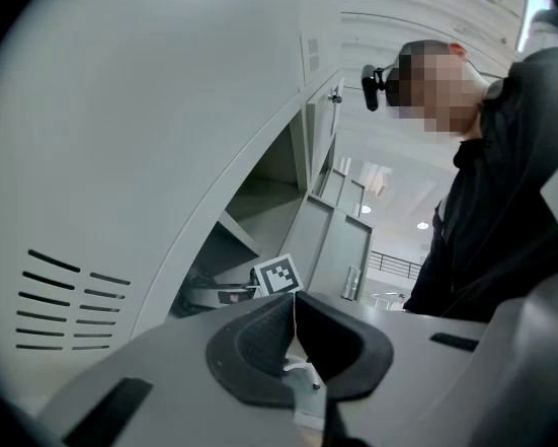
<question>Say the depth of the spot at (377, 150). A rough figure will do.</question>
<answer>1.5 m</answer>
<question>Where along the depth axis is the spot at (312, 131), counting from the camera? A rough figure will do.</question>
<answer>0.3 m</answer>
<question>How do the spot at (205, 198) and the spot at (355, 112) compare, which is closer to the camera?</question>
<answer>the spot at (205, 198)</answer>
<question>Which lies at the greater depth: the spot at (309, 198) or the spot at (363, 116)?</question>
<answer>the spot at (363, 116)</answer>
